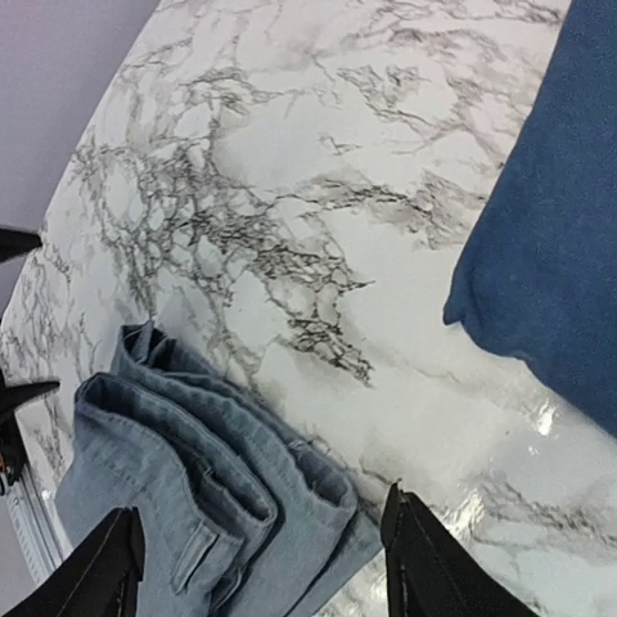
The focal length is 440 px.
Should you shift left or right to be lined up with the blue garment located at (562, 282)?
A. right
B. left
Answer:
A.
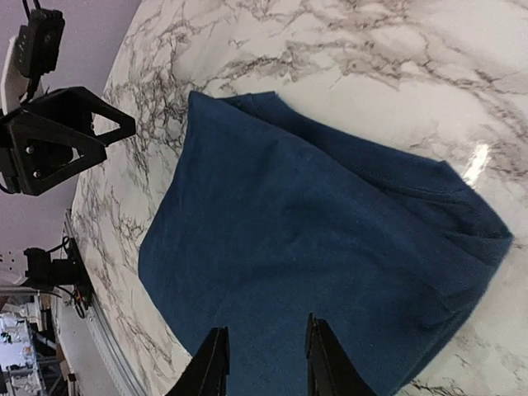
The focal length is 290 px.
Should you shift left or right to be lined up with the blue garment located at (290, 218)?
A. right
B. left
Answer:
A.
